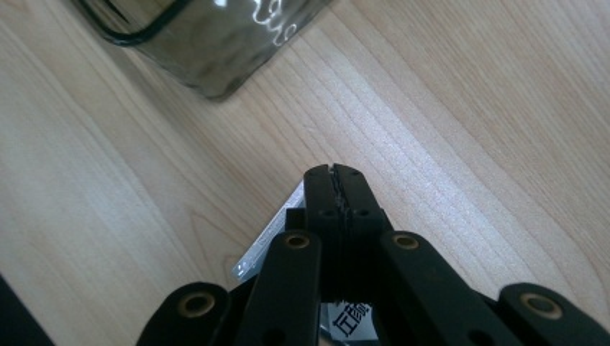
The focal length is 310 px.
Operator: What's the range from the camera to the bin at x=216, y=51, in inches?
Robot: 4.4 inches.
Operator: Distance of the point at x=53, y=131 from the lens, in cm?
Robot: 16.6 centimetres.
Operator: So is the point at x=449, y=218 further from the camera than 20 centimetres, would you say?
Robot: No.
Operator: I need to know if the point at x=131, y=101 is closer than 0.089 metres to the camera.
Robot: No.
